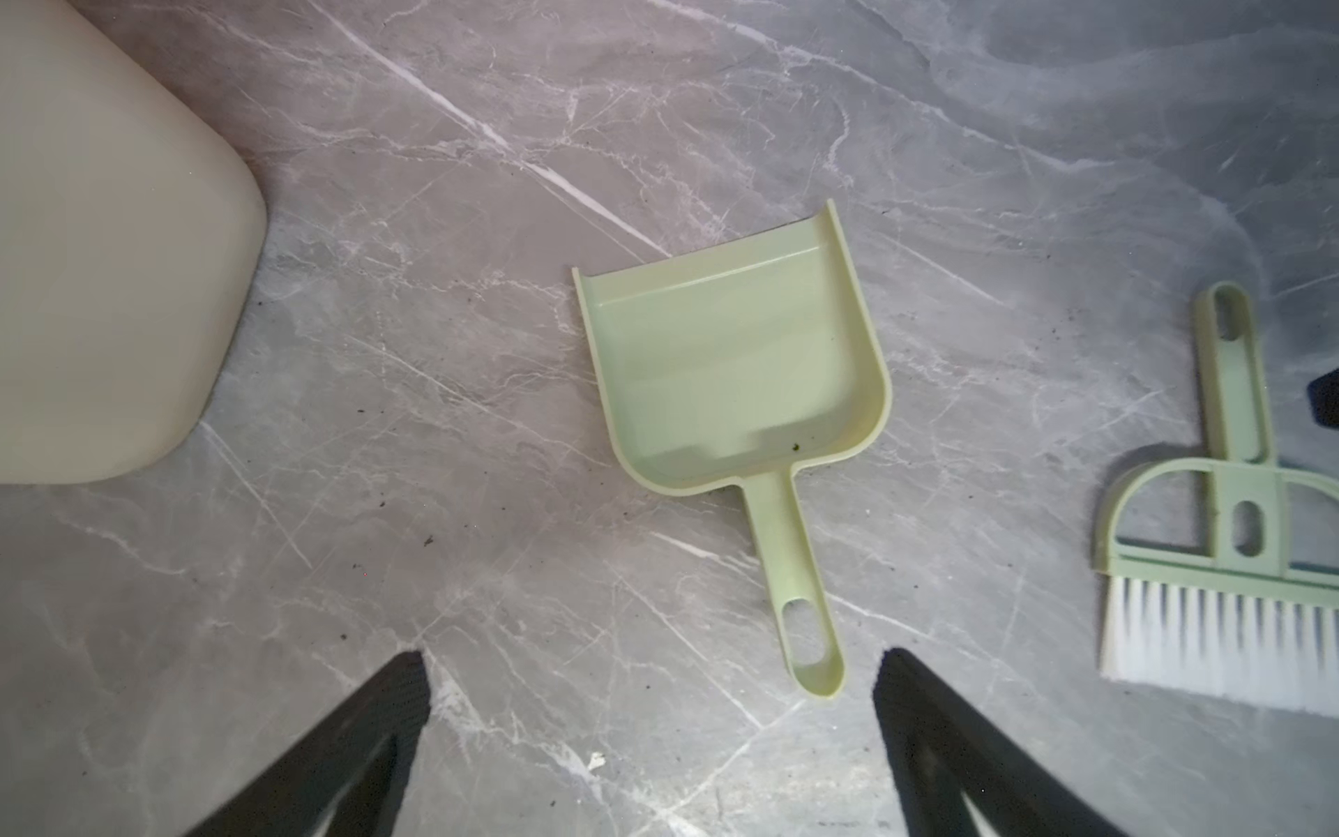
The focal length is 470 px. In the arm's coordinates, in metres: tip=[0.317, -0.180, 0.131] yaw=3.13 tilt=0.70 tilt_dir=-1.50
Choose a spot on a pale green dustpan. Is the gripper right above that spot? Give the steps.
Pale green dustpan: at (741, 373)
Where the gripper would land: (668, 598)
Error right in the picture ≈ 0.036 m
Error up in the picture ≈ 0.095 m
Picture right, in the arm's axes = (cos(yaw), sin(yaw)) = (cos(3.13), sin(3.13)) = (-1.000, 0.012)
Picture up, in the arm's axes = (-sin(yaw), cos(yaw)) = (-0.012, -1.000)
Move = error right × picture right + error up × picture up = 0.036 × (-1.000, 0.012) + 0.095 × (-0.012, -1.000) = (-0.037, -0.095) m
Goal = tip + move = (0.317, -0.180) + (-0.037, -0.095) = (0.280, -0.275) m
Length of the move = √((-0.037)² + (-0.095)²) = 0.102 m
Lined up (within 0.02 m)? 0.102 ≥ 0.02, so no
